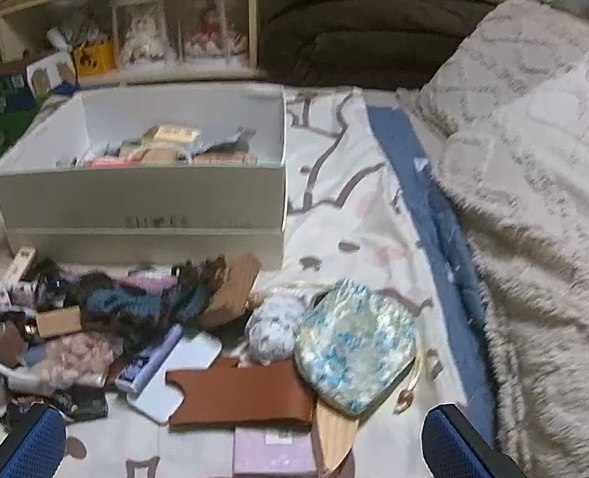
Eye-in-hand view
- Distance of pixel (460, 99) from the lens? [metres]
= 0.726
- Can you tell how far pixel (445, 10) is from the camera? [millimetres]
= 803
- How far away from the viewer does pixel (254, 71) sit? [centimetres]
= 95.1
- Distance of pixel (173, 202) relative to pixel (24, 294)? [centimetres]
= 16.1
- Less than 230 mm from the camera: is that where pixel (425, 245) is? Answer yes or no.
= no
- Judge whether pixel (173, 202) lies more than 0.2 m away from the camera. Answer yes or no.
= yes
